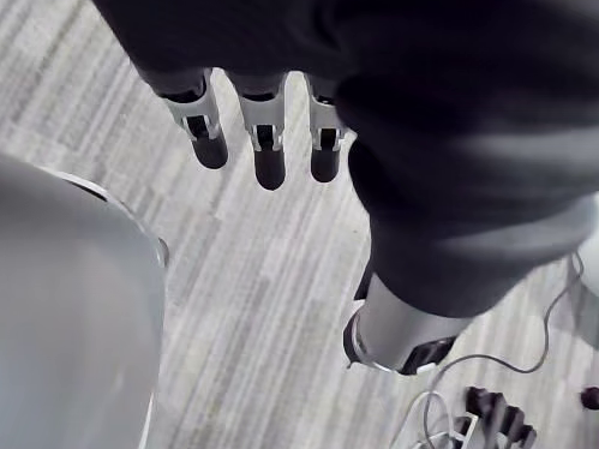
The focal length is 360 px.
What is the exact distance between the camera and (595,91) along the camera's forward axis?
55mm

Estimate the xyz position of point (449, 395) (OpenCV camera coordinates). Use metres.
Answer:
(0.346, 0.396, 0.824)

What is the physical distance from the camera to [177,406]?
582mm

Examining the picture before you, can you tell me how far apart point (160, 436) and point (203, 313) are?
7.66 inches

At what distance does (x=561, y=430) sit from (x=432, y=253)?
124.7 centimetres

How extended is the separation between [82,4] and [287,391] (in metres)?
0.680

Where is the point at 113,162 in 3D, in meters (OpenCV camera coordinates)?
(-0.265, -0.087, 0.532)

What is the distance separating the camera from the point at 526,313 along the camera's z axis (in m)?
0.919

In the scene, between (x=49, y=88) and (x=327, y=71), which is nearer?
(x=327, y=71)

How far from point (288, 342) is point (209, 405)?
0.163 m

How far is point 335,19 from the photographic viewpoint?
60 mm

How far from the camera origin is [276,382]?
65.0 cm

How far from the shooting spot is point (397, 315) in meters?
0.128

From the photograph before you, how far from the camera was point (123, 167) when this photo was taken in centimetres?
53.8

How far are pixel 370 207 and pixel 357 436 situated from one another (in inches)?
30.24

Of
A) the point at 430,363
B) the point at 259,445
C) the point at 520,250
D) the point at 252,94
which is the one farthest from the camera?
the point at 259,445

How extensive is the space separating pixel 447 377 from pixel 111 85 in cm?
86.6

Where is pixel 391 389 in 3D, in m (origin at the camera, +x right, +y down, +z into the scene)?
(0.195, 0.350, 0.760)

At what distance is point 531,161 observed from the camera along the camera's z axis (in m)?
0.066

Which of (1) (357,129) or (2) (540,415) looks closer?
(1) (357,129)

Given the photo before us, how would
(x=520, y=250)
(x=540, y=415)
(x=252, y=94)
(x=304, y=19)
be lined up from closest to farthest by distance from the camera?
(x=304, y=19)
(x=520, y=250)
(x=252, y=94)
(x=540, y=415)

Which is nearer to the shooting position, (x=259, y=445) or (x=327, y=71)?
(x=327, y=71)

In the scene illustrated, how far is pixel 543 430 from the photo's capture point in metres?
0.942
